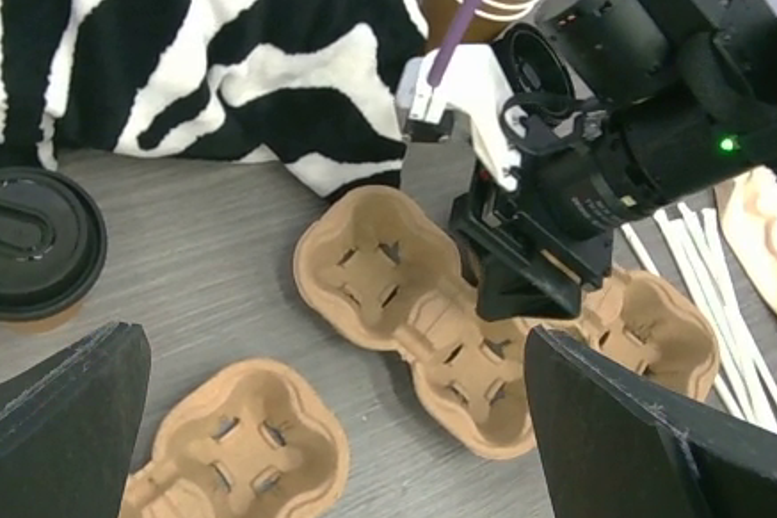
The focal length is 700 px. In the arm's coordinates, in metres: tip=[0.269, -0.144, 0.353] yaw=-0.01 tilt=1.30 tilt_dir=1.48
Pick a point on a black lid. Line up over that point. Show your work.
Black lid: pixel (18, 241)
Going straight down, the gripper lands at: (197, 480)
Gap right in the image ~ -0.109 m
Gap up in the image ~ 0.111 m
Image right, in the arm's axes = (cos(yaw), sin(yaw)) = (cos(-0.01), sin(-0.01)) = (1.000, -0.010)
Image up, in the arm's axes = (-sin(yaw), cos(yaw)) = (0.010, 1.000)
Move = gap right * image right + gap up * image up = -0.109 * (1.000, -0.010) + 0.111 * (0.010, 1.000) = (-0.108, 0.112) m
Target = tip + move = (0.269, -0.144) + (-0.108, 0.112) = (0.161, -0.032) m
Length of the move = sqrt((-0.108)**2 + 0.112**2) = 0.156 m
Lined up before moving (within 0.02 m)? 0.156 >= 0.02, so no
